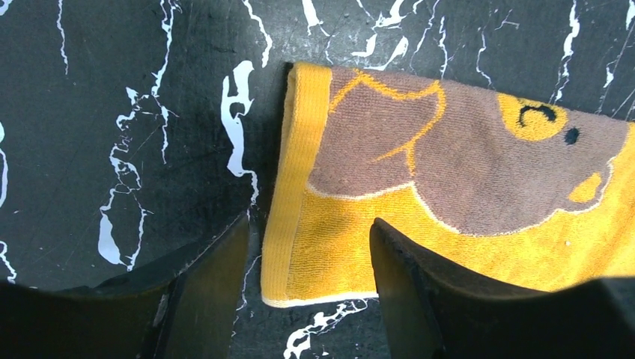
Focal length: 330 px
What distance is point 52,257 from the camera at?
14.6 cm
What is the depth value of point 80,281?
15.3 cm
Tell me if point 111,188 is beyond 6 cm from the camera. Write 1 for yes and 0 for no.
1
